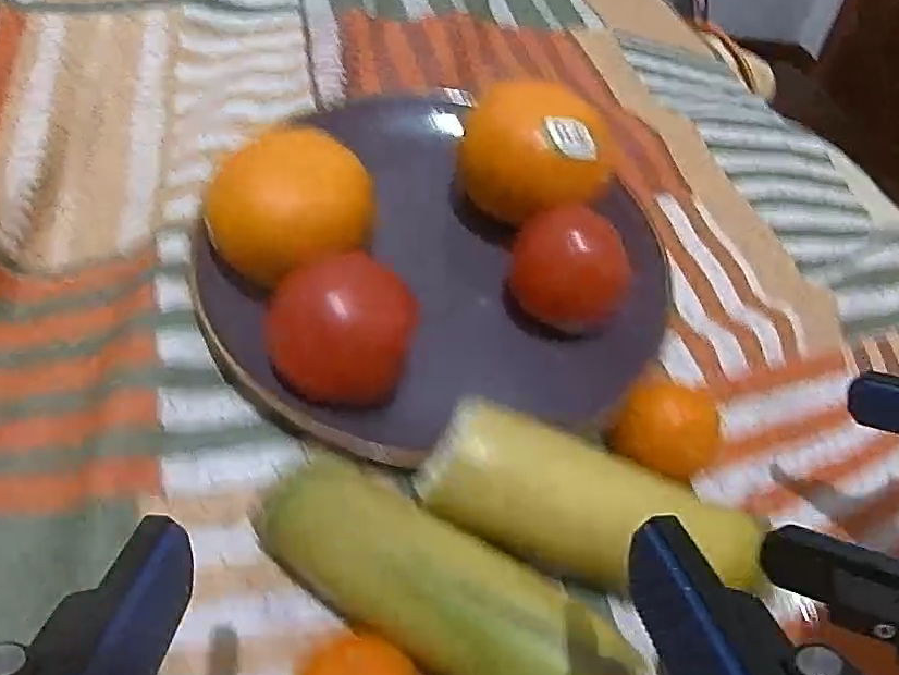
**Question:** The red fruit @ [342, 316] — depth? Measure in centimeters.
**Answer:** Approximately 20.3 centimeters.

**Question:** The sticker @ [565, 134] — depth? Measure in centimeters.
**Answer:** Approximately 24.9 centimeters.

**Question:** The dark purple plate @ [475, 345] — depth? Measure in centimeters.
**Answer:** Approximately 25.5 centimeters.

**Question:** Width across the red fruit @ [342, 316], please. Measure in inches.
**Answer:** Approximately 1.8 inches.

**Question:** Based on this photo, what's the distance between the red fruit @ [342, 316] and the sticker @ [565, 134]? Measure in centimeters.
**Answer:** Approximately 11.9 centimeters.

